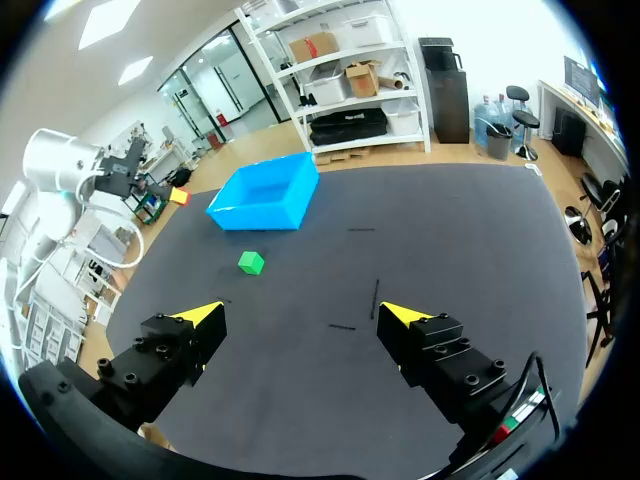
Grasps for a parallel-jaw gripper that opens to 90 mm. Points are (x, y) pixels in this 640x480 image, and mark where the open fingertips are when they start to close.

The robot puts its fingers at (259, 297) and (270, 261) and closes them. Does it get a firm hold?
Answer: No

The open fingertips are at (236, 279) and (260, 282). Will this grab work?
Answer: No

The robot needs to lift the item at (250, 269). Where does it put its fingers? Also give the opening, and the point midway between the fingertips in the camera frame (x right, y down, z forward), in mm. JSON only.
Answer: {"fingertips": [[247, 280], [261, 251]], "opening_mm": 64, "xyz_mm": [-98, 58, 373]}

